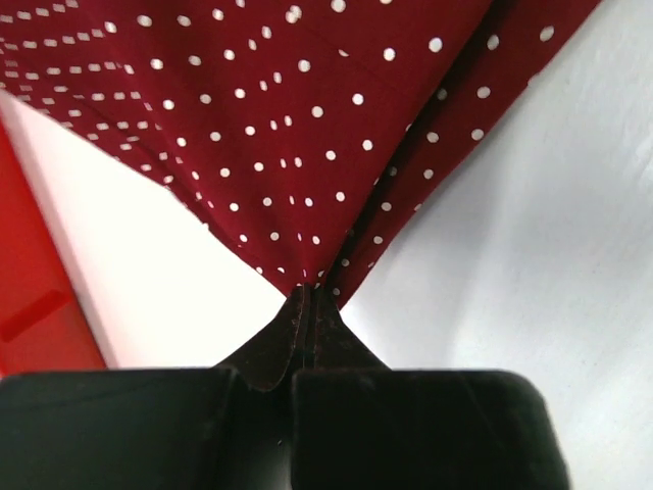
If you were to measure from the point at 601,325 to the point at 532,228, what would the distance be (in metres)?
0.043

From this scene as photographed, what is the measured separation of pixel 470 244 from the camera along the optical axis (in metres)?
0.142

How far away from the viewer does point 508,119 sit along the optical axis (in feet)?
0.380

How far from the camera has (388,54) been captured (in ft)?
0.376

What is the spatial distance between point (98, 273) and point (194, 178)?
0.616 feet

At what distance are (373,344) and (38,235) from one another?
271 millimetres

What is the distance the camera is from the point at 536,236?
5.09 inches

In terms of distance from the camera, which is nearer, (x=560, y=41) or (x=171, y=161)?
(x=560, y=41)

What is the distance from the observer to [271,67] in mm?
132

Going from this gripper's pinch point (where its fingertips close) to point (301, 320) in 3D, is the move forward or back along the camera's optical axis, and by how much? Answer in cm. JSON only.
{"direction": "back", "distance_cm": 4.3}

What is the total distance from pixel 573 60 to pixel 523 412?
10.5 centimetres

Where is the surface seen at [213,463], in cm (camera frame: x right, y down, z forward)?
(-1.1, 2.1, 3.9)

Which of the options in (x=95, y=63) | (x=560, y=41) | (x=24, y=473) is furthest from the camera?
(x=95, y=63)

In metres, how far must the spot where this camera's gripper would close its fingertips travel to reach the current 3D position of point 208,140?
0.072

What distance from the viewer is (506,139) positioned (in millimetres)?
119

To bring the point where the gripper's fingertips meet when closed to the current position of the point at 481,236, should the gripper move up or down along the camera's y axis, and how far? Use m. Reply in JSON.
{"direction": "up", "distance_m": 0.021}

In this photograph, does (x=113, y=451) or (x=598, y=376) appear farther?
(x=598, y=376)

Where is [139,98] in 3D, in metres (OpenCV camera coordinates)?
(-0.081, -0.065, 0.168)

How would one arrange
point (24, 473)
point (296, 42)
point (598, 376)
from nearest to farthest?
point (24, 473) → point (296, 42) → point (598, 376)

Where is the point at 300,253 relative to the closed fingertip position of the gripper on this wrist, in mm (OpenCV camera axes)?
(-6, -15, 11)

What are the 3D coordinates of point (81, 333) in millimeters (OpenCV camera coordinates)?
(-229, 76, 364)

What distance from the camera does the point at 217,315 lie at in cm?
25.0

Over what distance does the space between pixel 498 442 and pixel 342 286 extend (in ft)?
0.406

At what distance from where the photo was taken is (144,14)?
136mm

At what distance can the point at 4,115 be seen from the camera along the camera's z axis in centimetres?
24.6

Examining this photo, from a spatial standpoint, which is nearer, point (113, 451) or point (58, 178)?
point (113, 451)

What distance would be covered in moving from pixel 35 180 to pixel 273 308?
0.197m
